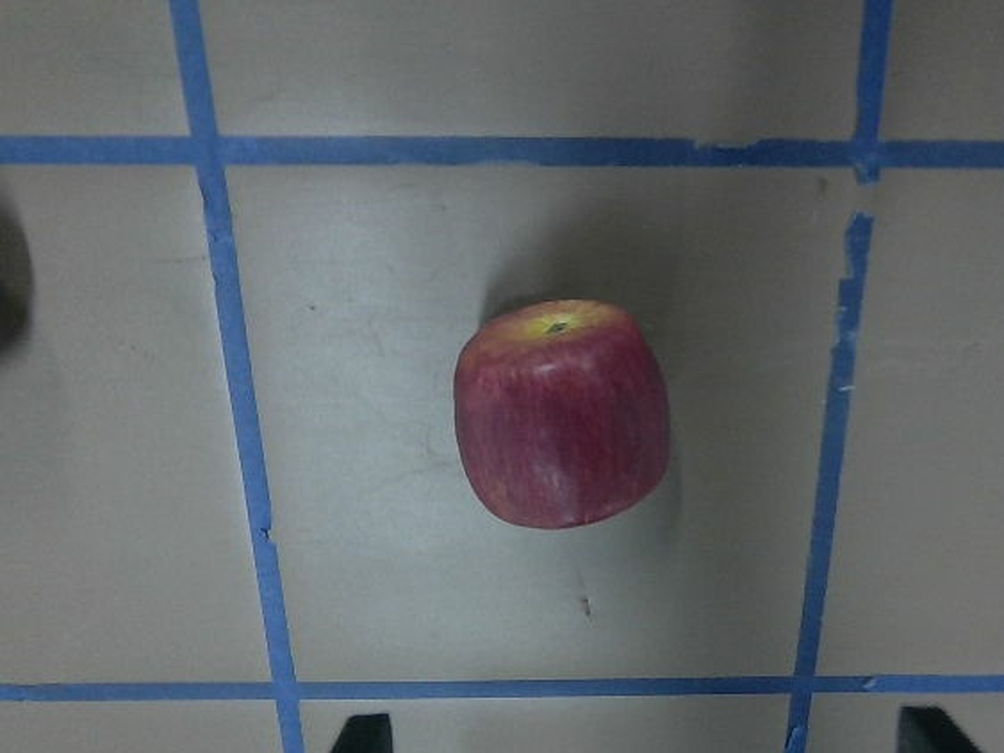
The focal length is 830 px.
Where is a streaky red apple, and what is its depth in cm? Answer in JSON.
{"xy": [560, 388], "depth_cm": 25.8}
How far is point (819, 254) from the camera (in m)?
0.315
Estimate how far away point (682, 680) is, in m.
0.387
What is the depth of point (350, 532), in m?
0.354
